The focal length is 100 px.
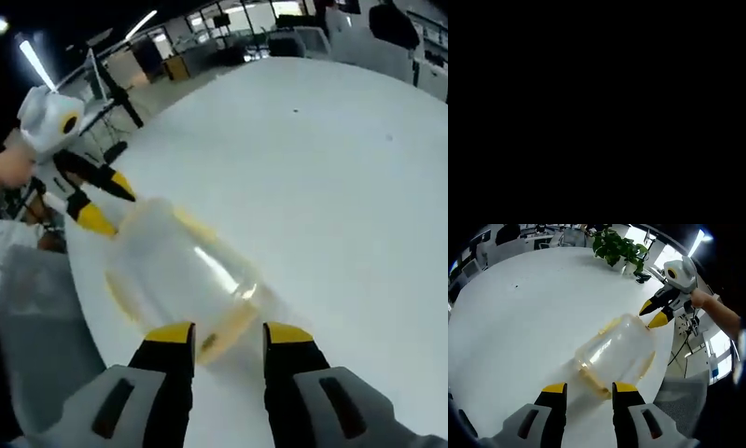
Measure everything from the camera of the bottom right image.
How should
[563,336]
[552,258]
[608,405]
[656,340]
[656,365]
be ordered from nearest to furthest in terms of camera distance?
[608,405], [563,336], [656,365], [656,340], [552,258]

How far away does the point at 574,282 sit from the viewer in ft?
1.09

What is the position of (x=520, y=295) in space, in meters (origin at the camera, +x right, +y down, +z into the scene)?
(-0.240, -0.133, 0.231)

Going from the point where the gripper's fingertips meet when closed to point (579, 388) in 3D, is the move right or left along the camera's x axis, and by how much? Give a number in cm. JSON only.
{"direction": "left", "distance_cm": 2.7}

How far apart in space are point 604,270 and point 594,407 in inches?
24.22

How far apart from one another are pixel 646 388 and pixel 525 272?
644mm

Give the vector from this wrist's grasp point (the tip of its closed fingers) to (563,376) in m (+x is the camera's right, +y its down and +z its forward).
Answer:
(-0.058, 0.027, 0.054)

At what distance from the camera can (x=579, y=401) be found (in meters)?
0.16

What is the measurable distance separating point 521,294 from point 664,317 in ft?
1.33

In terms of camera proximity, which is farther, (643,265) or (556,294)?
(643,265)

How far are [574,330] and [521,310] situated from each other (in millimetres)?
164

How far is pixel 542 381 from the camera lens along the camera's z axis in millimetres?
159

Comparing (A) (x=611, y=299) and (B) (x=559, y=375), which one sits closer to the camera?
(B) (x=559, y=375)

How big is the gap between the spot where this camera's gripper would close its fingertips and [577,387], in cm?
7.8

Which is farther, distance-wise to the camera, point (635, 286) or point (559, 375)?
point (635, 286)

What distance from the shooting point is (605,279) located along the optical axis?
0.42 m

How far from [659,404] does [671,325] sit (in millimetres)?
439

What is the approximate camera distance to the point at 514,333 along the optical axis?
18.0cm

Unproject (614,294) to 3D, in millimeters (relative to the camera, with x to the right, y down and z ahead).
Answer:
(84, -173, 371)

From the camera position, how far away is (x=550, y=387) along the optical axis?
0.09m

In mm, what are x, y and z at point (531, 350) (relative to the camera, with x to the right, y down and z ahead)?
(-135, 29, 179)

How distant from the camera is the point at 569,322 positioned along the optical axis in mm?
241

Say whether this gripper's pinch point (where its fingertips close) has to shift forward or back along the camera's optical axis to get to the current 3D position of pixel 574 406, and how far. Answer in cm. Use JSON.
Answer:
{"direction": "forward", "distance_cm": 3.0}

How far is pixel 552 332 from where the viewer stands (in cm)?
21.5

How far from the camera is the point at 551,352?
19.3 cm

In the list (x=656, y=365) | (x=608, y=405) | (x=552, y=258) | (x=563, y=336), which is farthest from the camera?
(x=552, y=258)

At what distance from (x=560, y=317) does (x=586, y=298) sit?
11.9 cm
